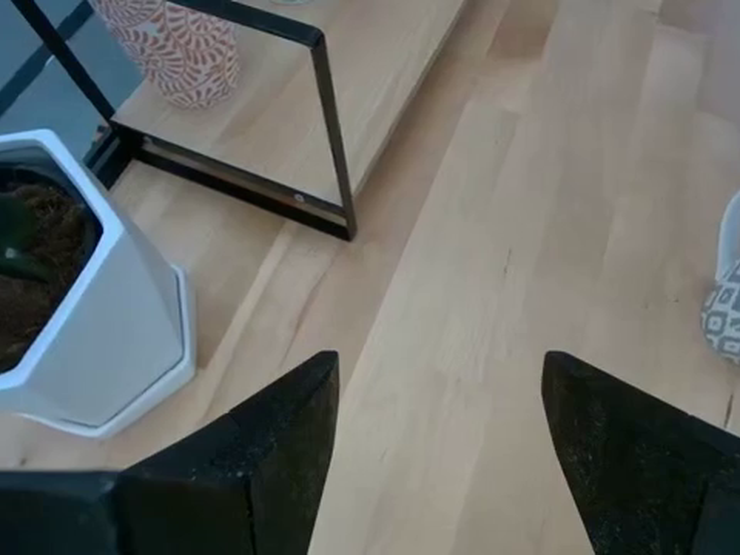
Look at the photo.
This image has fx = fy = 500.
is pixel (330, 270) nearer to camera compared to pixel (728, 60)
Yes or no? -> Yes.
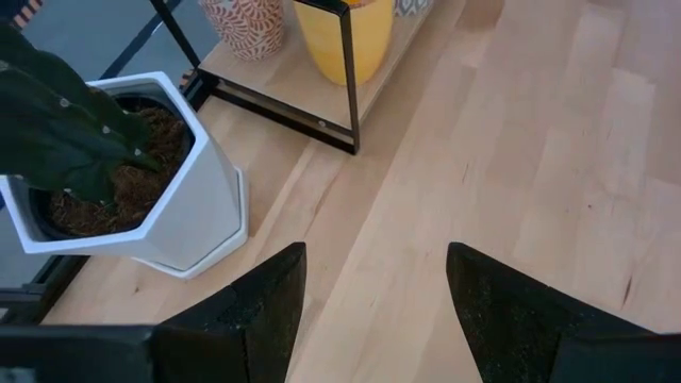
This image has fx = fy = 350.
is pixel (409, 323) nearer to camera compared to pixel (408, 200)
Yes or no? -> Yes.
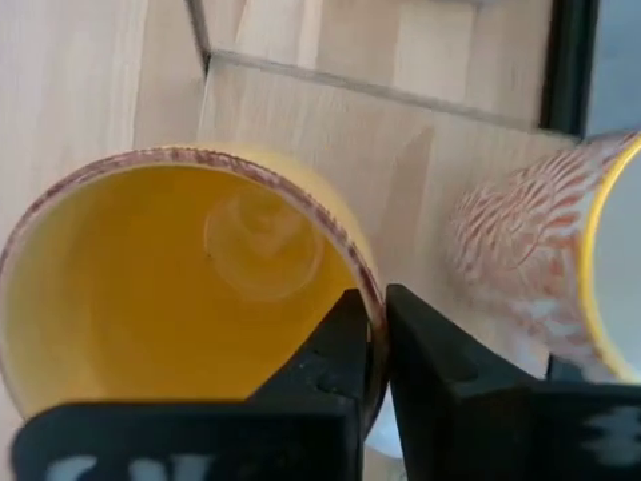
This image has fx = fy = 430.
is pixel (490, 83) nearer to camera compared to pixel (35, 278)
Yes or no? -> No.
